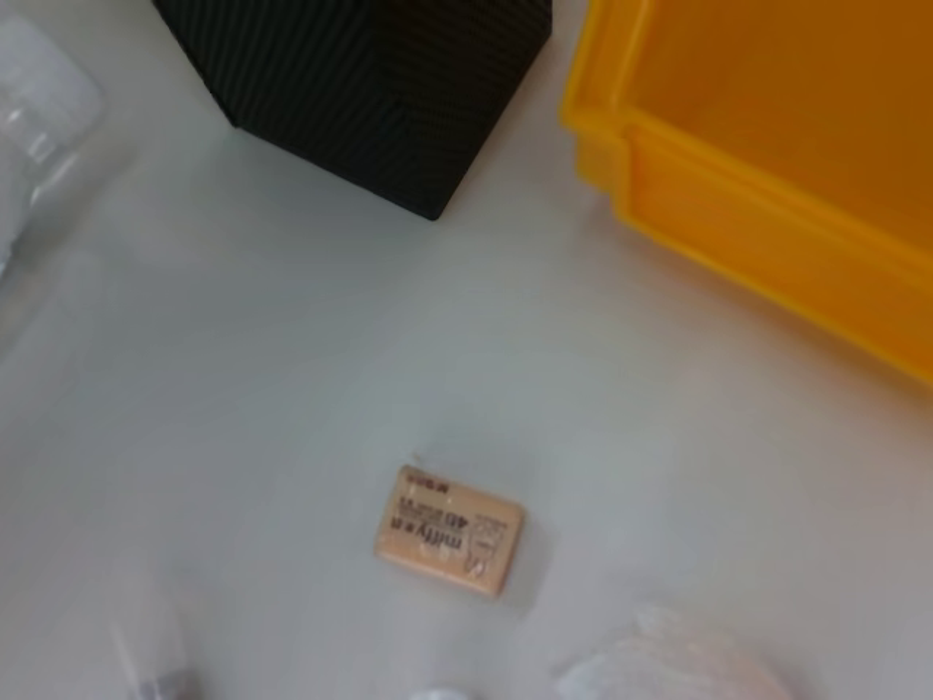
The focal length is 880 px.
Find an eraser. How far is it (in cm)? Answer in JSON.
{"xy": [448, 530], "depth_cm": 21.2}
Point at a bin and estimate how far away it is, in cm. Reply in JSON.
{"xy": [758, 175], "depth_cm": 17.5}
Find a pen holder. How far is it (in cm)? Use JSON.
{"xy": [366, 75], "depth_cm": 19.7}
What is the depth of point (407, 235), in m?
0.250
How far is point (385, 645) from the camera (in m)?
0.214
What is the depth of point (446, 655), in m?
0.213
